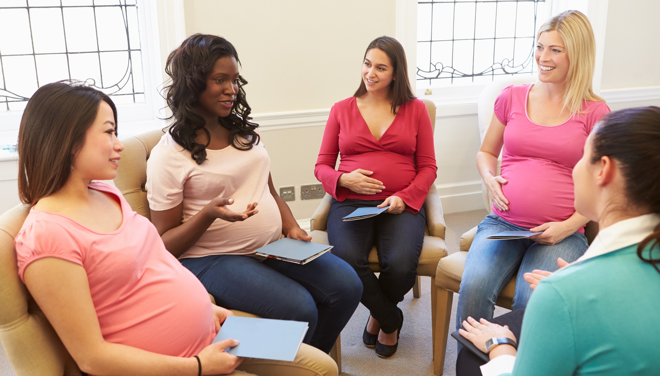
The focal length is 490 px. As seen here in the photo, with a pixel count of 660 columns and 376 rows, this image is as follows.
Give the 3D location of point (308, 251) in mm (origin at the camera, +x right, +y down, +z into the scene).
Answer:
(-74, 221, 1711)

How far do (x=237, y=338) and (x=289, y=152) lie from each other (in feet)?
6.72

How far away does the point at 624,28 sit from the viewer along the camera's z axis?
3.76 meters

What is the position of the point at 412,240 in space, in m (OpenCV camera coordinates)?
(0.34, 0.22, 2.04)

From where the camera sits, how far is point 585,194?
95cm

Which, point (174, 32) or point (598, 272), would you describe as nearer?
point (598, 272)

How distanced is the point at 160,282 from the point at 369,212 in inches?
38.3

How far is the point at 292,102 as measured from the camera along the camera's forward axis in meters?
3.14

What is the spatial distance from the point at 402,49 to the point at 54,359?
1.83 meters

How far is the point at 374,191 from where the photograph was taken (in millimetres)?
2170

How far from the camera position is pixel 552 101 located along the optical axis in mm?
2016

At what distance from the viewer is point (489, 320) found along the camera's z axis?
5.42 feet

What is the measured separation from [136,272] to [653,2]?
168 inches

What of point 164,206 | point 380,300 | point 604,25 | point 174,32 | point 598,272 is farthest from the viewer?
point 604,25

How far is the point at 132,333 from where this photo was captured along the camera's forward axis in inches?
44.9

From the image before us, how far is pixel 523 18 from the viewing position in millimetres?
3936

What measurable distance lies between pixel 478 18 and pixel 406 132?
6.78 ft

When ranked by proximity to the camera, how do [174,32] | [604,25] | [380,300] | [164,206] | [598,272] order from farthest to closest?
[604,25] → [174,32] → [380,300] → [164,206] → [598,272]

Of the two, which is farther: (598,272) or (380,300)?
(380,300)

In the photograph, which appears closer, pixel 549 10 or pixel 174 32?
pixel 174 32

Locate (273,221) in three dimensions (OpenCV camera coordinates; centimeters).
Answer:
(-21, 13, 183)

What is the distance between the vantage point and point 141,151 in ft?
6.18

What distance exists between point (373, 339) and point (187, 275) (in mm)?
1158
